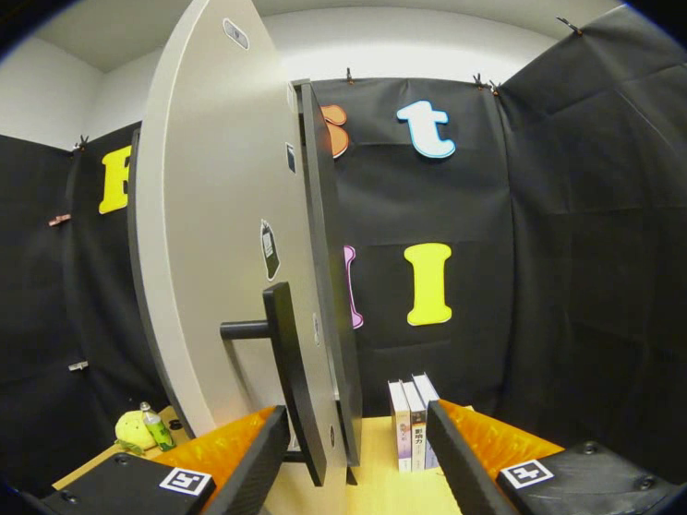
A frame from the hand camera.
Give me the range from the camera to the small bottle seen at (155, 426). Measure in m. 0.559
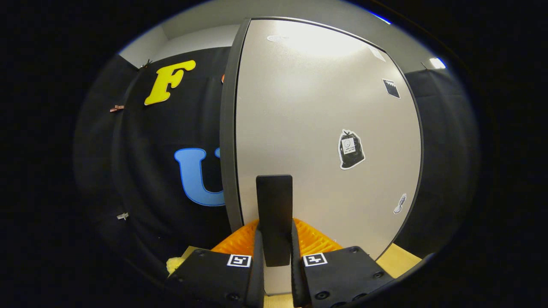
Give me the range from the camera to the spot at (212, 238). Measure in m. 0.535
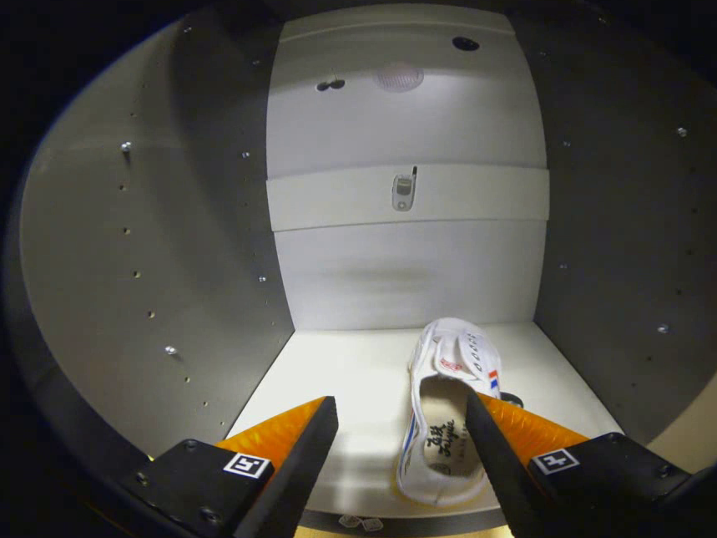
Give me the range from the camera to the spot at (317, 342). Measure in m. 0.332
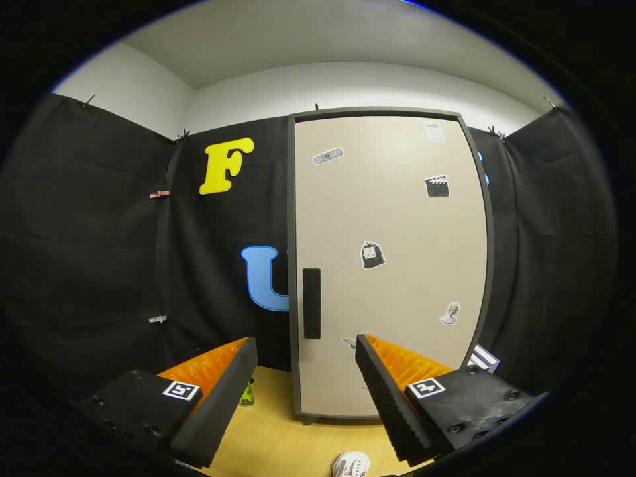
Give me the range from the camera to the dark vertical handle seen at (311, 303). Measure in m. 0.395
